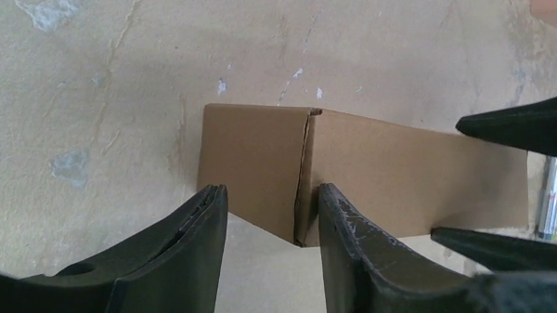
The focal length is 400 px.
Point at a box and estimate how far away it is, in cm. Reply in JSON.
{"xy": [426, 179], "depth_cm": 18.7}
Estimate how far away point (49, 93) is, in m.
0.176
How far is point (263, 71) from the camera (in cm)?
23.9
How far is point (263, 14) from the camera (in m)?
0.236
